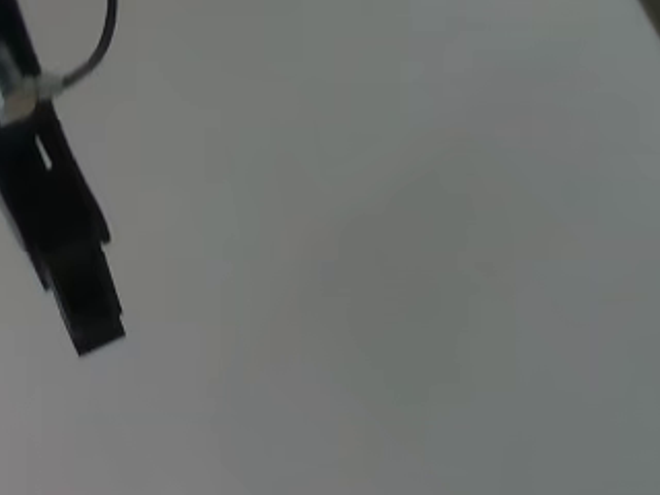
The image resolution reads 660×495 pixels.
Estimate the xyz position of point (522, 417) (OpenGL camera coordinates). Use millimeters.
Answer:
(73, -65, -495)

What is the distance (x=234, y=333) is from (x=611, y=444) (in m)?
0.149

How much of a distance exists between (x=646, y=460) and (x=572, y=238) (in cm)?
8.9

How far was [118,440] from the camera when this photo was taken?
49.0 centimetres

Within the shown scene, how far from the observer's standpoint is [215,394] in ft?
1.623

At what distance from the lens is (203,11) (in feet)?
1.731

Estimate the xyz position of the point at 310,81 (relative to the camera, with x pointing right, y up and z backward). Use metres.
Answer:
(-0.008, 0.069, -0.522)

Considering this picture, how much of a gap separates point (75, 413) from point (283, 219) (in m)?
0.114

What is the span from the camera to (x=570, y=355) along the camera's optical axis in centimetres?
50.0

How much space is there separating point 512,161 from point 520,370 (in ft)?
0.275

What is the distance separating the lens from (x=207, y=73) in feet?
1.713

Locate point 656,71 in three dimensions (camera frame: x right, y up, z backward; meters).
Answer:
(0.130, 0.071, -0.526)

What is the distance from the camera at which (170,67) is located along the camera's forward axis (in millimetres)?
523

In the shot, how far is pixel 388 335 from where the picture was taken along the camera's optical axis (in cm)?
50.1

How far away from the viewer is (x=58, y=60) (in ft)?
1.715

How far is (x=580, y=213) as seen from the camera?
1.680ft

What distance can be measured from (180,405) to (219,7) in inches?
6.64

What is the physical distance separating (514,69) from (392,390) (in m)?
0.141
